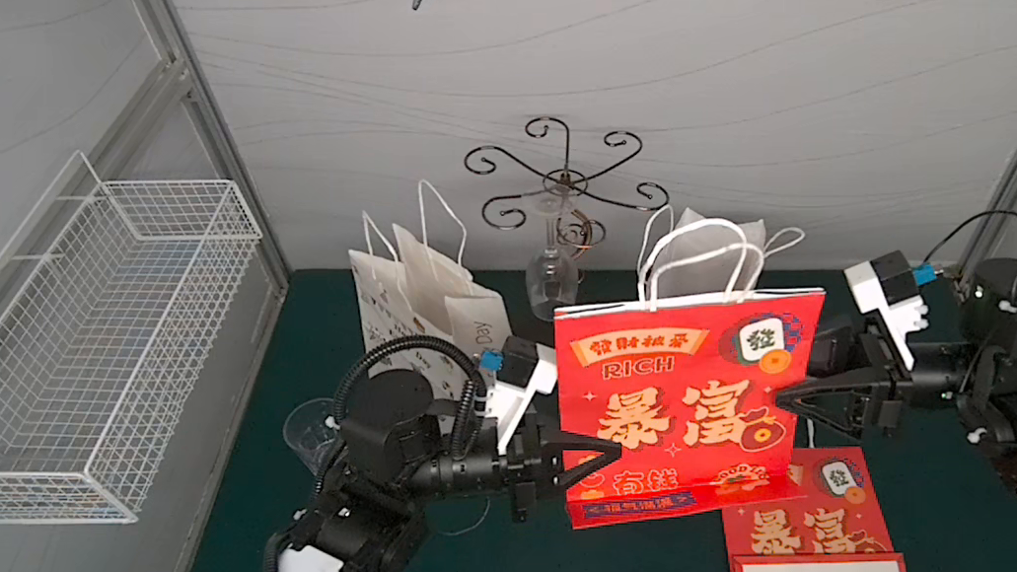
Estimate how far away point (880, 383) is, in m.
0.567
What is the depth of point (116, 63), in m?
0.855
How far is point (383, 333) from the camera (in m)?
0.961
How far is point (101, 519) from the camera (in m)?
0.604
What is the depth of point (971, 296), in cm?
57.9
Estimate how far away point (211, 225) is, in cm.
72.6
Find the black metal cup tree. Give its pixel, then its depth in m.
(565, 189), 0.889 m
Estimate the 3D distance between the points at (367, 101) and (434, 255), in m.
0.275
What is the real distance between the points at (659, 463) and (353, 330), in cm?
52.4
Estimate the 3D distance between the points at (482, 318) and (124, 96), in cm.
51.1
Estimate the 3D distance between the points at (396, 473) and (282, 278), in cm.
81.3
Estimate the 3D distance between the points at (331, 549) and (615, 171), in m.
0.579
